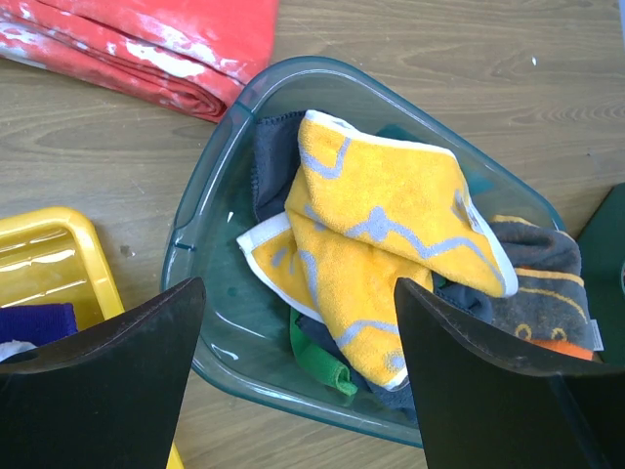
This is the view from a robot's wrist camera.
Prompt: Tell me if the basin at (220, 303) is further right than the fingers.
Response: no

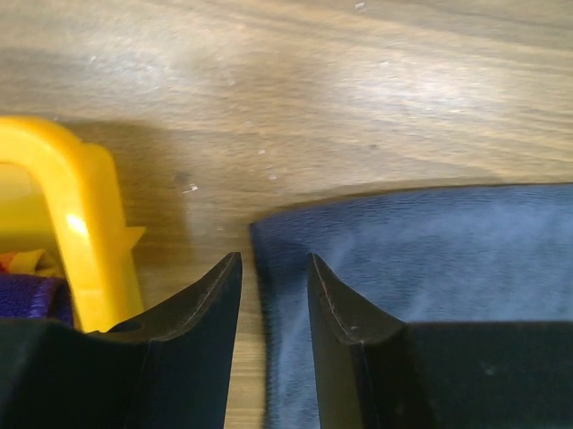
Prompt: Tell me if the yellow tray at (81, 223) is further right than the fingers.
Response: no

